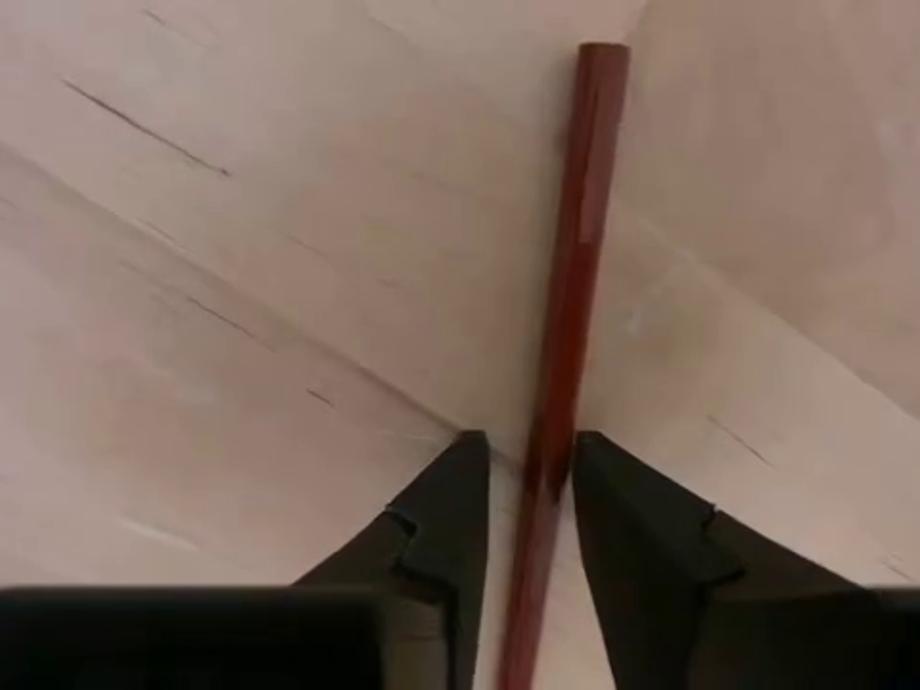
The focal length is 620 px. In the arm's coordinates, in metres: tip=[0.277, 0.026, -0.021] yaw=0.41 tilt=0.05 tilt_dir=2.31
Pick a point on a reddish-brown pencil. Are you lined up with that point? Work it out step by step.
Reddish-brown pencil: at (604, 56)
Where the gripper would land: (538, 453)
Offset right in the image: about 0.005 m
Offset up in the image: about 0.062 m
Image right, in the arm's axes = (cos(yaw), sin(yaw)) = (cos(0.41), sin(0.41)) = (0.917, 0.399)
Image up, in the arm's axes = (-sin(yaw), cos(yaw)) = (-0.399, 0.917)
Move = offset right * image right + offset up * image up = 0.005 * (0.917, 0.399) + 0.062 * (-0.399, 0.917) = (-0.020, 0.059) m
Goal = tip + move = (0.277, 0.026) + (-0.020, 0.059) = (0.257, 0.085) m
Length of the move = sqrt((-0.020)^2 + 0.059^2) = 0.062 m
Lined up (within 0.02 m)? 0.062 >= 0.02, so no
